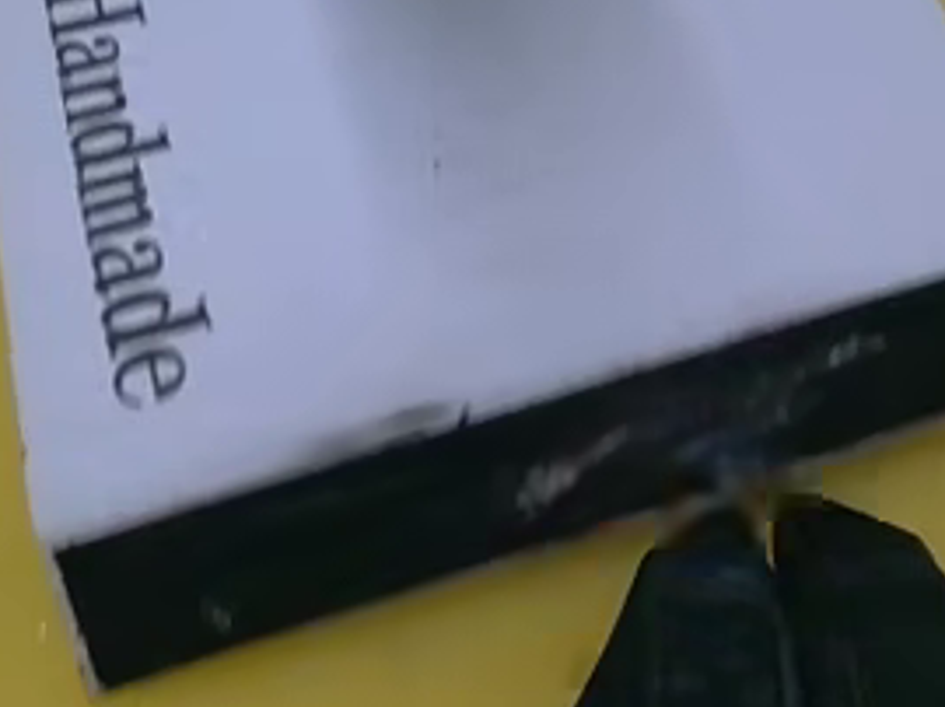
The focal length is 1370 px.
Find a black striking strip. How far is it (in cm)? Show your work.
Pixel: (239, 568)
Edges: (574, 393), (614, 520)
Apparent size = sqrt((614 - 574)**2 + (520 - 393)**2) = 133 px
Physical size ~ 1.0 cm
Depth = focal length * physical size / apparent size = 1370 * 1.0 / 133 = 10.3 cm
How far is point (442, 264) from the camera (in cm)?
10.6
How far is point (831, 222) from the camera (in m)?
0.109
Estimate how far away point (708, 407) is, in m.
0.103
